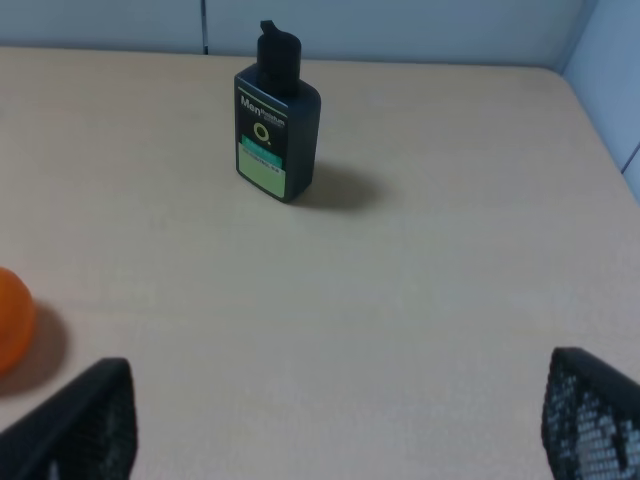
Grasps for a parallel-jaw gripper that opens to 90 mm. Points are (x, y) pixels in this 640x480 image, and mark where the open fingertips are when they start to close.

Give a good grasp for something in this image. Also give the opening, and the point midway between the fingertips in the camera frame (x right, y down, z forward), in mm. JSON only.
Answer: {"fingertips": [[241, 51], [321, 81]], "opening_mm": 67, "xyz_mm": [-27, -129, 438]}

